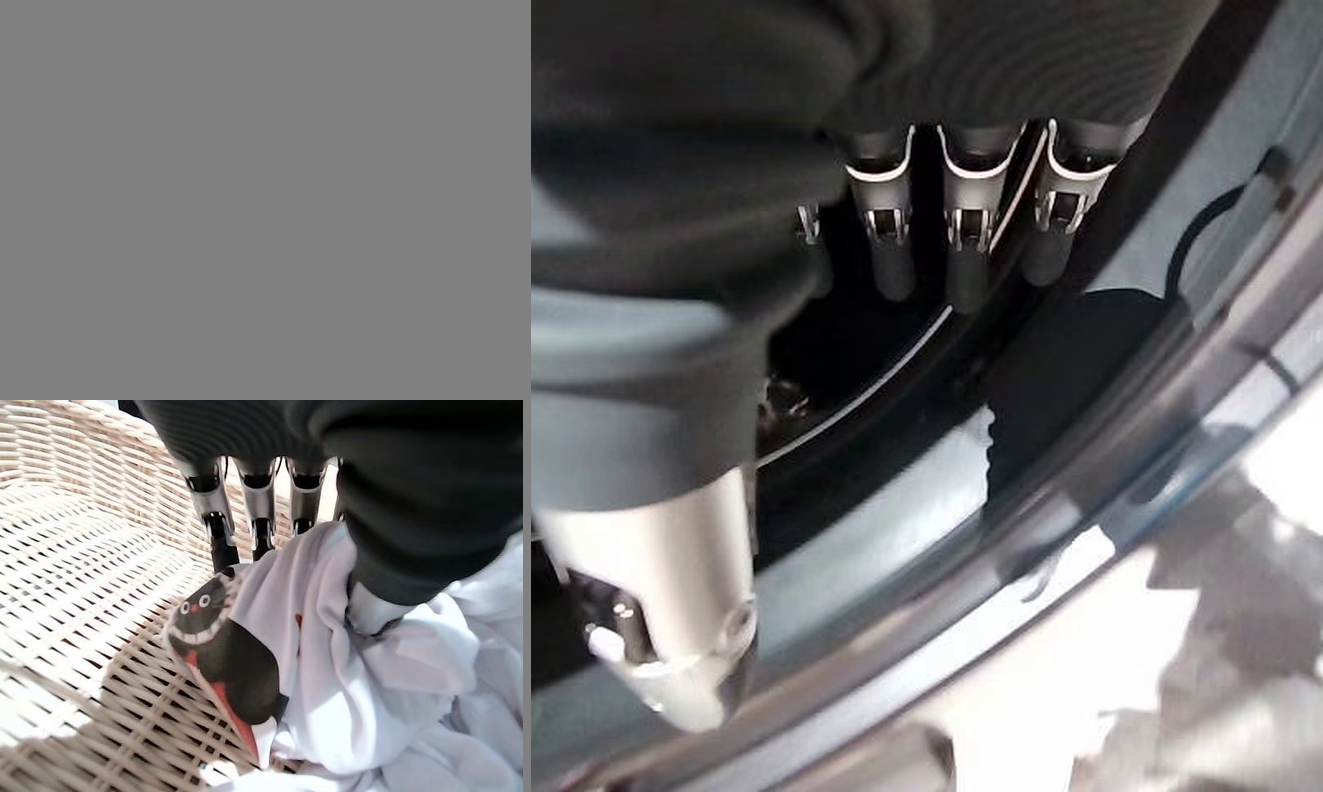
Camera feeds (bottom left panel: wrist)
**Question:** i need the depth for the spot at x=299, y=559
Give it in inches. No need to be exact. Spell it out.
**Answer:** Four inches.

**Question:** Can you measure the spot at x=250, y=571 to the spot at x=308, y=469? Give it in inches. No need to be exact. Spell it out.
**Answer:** Two inches.

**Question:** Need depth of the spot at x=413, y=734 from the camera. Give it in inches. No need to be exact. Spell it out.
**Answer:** Three inches.

